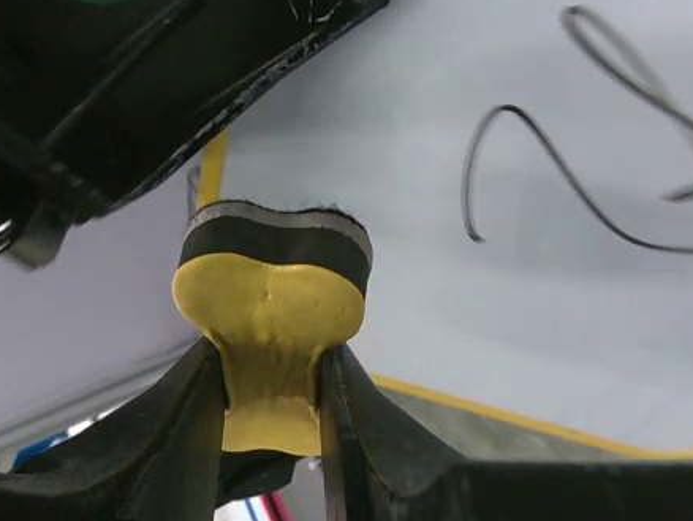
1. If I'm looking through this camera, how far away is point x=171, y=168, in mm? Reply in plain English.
The z-distance from the camera to point x=171, y=168 is 140 mm.
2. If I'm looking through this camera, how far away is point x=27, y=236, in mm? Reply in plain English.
The z-distance from the camera to point x=27, y=236 is 136 mm.
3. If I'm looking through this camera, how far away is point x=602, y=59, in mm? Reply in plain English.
The z-distance from the camera to point x=602, y=59 is 154 mm.
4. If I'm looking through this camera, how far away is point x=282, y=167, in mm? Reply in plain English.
The z-distance from the camera to point x=282, y=167 is 208 mm.
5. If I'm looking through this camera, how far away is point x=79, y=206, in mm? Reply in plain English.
The z-distance from the camera to point x=79, y=206 is 143 mm.
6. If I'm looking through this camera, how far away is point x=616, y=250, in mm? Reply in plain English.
The z-distance from the camera to point x=616, y=250 is 205 mm.
